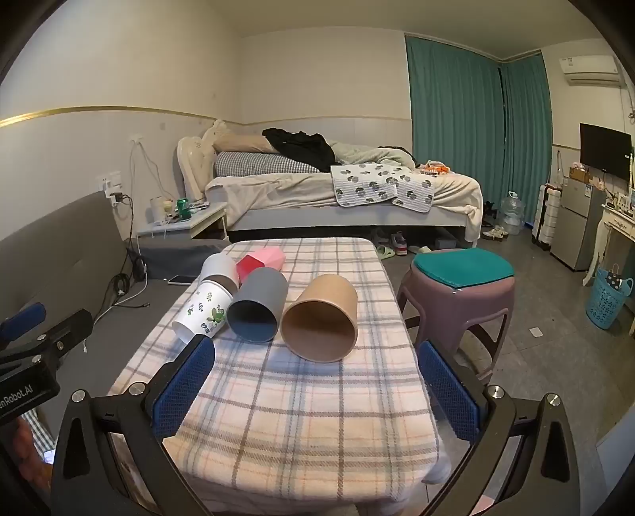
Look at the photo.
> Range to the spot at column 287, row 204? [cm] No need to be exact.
approximately 152 cm
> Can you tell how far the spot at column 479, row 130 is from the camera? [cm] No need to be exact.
approximately 240 cm
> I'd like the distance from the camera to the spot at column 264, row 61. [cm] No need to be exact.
approximately 221 cm
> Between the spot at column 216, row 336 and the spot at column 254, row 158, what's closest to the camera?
the spot at column 216, row 336
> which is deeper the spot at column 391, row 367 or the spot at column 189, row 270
the spot at column 189, row 270
